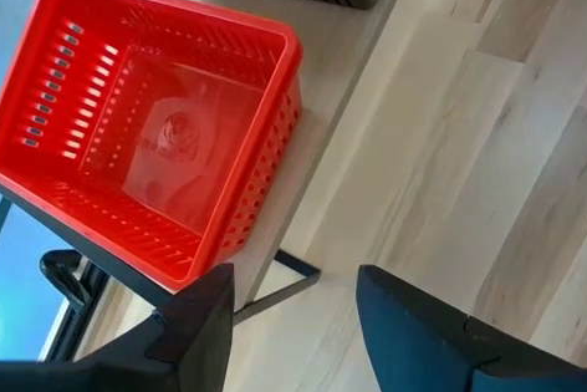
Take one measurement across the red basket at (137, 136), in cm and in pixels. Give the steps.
Actual size: about 15.0 cm
Opposite edges: (13, 68), (273, 175)
Size in pixels = sqrt((273 - 13)^2 + (175 - 68)^2) = 281 px
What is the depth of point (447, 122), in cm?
32.9
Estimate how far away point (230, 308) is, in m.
0.096
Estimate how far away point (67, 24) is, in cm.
22.2
